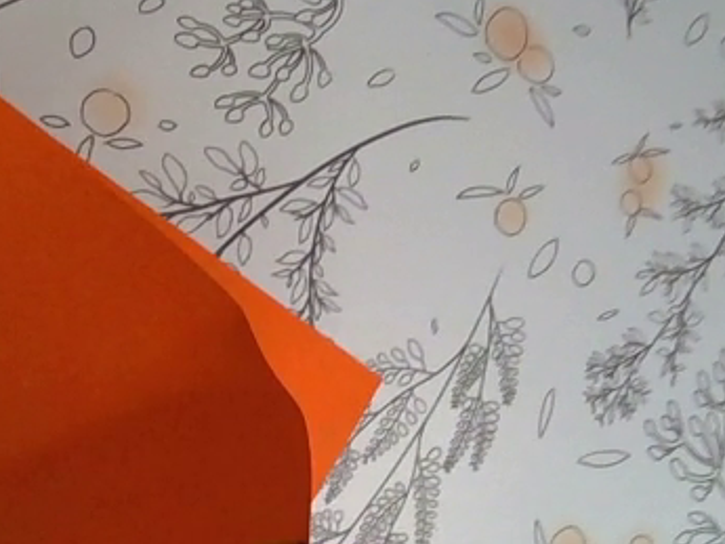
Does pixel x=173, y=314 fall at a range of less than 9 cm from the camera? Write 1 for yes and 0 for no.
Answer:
0
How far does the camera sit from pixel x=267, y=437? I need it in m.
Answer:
0.150 m
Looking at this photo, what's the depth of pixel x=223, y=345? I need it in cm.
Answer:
14.9 cm
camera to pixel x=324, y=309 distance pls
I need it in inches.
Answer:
6.4 in
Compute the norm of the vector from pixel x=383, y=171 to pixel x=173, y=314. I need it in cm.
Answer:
5.5 cm
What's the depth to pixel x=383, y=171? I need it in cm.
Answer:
17.3 cm
